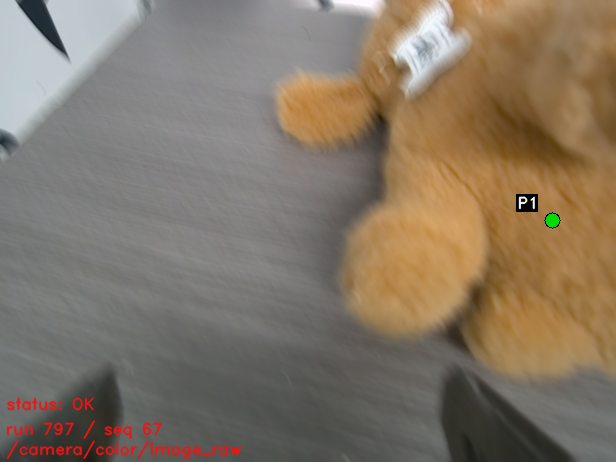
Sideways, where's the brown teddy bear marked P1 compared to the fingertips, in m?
The side-to-side move that centers the gripper on the brown teddy bear marked P1 is 0.104 metres right.
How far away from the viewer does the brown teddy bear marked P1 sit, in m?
From the look of it, the brown teddy bear marked P1 is 0.130 metres from the camera.
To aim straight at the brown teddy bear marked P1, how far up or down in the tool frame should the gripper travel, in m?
The gripper's vertical error to the brown teddy bear marked P1, expressed in its own frame, is 0.022 metres up.
